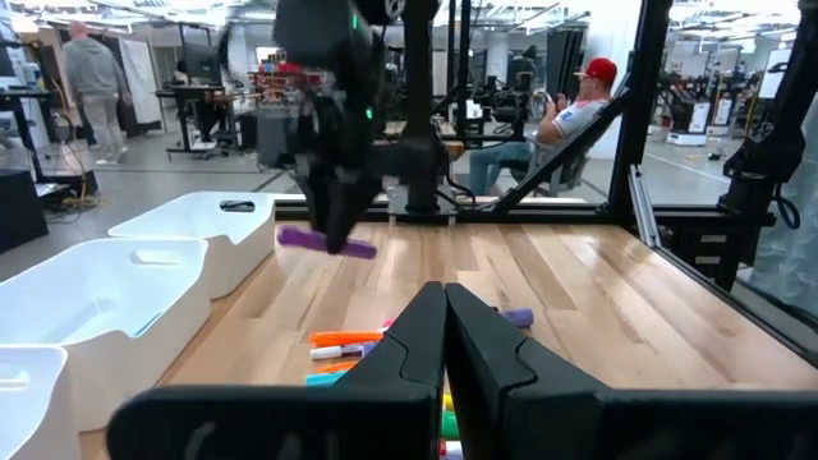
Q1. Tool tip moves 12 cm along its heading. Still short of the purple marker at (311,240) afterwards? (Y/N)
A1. Y.

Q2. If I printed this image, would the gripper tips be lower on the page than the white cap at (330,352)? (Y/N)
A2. N.

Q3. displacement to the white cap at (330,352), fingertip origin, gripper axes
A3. 8.8 cm left; 18.4 cm down; 23.4 cm forward.

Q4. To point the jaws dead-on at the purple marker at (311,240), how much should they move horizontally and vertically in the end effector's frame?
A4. 10.9 cm left; 8.9 cm down.

